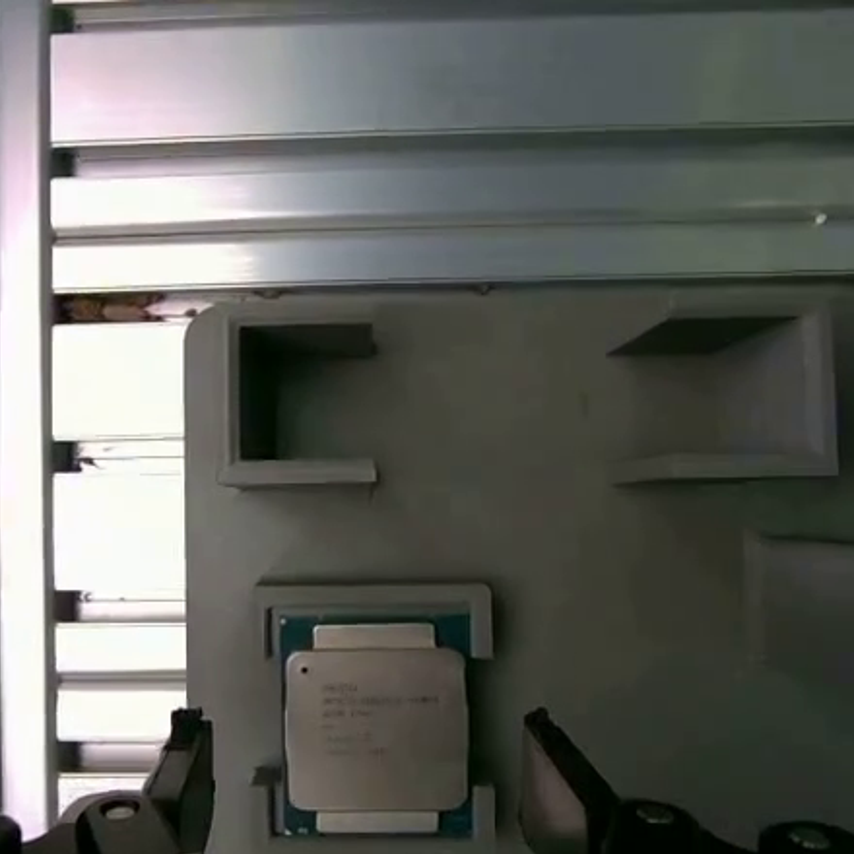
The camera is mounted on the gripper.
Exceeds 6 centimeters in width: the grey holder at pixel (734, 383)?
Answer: nope
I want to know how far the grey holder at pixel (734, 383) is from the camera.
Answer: ~18.4 centimeters
